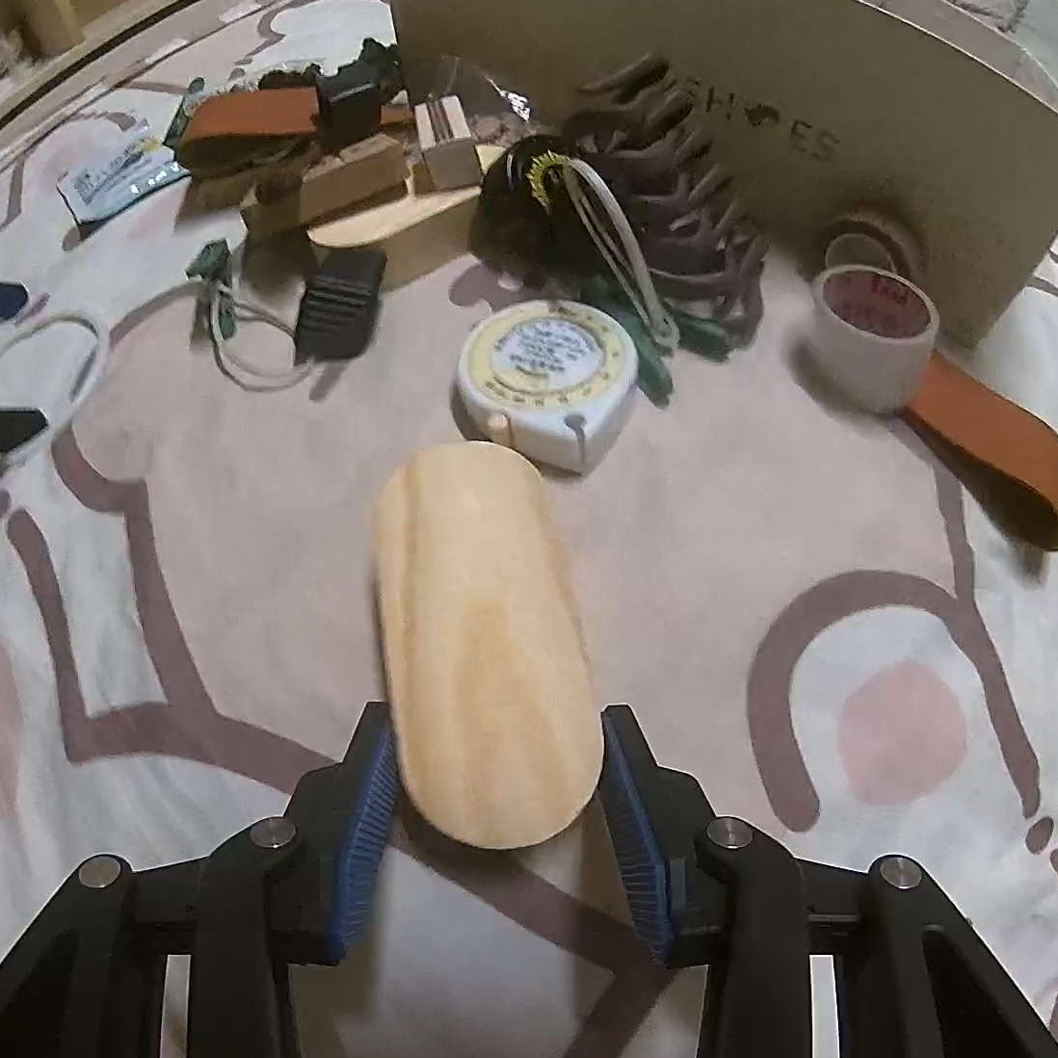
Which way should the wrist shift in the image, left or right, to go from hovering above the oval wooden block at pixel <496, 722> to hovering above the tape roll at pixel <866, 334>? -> Right
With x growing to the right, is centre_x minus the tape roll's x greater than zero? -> No
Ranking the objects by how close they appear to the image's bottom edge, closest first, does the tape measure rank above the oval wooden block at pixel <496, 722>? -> No
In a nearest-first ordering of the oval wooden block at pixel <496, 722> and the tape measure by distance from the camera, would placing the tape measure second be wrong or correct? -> Correct
